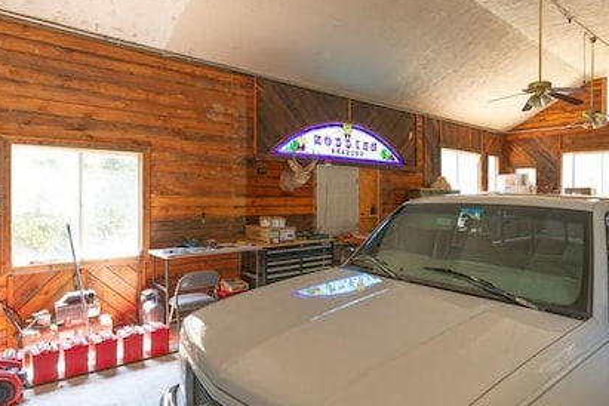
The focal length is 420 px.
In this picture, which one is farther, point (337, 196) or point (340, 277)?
point (337, 196)

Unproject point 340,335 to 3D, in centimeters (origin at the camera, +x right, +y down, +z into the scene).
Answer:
(13, 46, 144)

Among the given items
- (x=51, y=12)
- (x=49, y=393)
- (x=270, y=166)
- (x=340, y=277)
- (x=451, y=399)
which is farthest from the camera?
(x=270, y=166)

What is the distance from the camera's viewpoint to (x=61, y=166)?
4802 mm

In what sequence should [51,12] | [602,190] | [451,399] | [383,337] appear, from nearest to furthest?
[451,399], [383,337], [51,12], [602,190]

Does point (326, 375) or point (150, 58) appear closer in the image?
point (326, 375)

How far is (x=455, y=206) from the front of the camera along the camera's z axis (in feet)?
7.27

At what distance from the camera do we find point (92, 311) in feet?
15.1

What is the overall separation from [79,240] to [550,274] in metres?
4.74

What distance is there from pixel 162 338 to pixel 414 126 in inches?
246

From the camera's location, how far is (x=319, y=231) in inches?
268

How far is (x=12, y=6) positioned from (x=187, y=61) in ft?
5.68

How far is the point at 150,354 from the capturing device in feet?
13.8

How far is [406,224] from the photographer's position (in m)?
2.39

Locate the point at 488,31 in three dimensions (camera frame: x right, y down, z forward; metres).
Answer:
(2.97, -2.75, 6.38)

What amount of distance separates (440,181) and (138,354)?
6448 millimetres

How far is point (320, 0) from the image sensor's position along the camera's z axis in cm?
494

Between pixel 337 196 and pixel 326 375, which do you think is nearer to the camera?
pixel 326 375

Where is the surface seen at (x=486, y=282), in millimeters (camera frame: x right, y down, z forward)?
(794, 343, 1726)

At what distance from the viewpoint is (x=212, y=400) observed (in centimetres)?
148

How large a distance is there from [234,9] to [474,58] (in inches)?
173

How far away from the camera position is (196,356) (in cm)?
159

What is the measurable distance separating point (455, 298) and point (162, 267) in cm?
433
